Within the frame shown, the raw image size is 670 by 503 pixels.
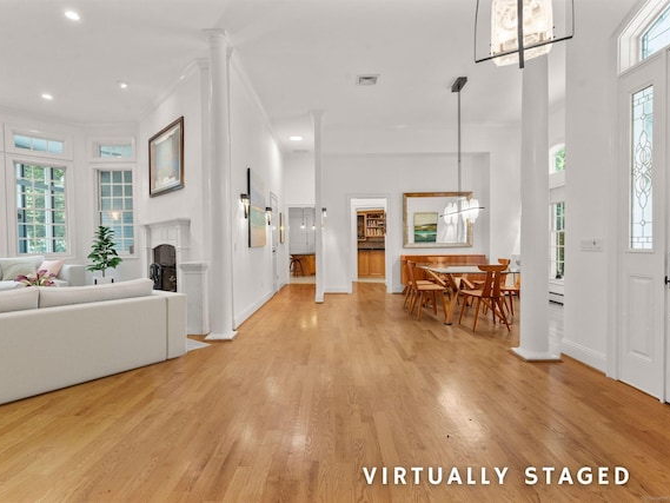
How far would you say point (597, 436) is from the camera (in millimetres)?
2150

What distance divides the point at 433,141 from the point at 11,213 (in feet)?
28.6

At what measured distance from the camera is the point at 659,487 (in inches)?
66.9

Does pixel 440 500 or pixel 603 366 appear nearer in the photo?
pixel 440 500

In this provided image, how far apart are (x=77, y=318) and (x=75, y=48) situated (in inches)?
146

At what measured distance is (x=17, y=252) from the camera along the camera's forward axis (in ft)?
21.5

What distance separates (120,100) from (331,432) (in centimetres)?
651

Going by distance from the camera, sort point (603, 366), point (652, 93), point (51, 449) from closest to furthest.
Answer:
point (51, 449), point (652, 93), point (603, 366)

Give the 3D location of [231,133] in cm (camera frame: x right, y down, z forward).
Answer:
(-146, -166, 495)

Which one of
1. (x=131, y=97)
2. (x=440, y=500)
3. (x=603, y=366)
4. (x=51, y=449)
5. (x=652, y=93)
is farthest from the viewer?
(x=131, y=97)

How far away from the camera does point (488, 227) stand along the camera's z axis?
8429mm

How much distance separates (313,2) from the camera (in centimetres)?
369

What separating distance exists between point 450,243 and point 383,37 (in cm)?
533

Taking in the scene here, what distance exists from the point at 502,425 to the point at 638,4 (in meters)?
3.34

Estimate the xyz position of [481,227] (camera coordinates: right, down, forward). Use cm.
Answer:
(349, -57, 854)

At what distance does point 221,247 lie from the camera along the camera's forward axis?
4.32 m

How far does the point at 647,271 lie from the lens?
2.79 meters

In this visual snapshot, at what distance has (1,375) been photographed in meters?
2.50

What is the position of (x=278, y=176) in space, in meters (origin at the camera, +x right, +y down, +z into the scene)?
(-1.45, -1.93, 9.04)

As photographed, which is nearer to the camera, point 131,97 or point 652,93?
point 652,93

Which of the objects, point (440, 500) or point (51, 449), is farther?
point (51, 449)

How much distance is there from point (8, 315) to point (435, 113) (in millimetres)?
7236

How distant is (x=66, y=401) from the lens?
2.61 meters
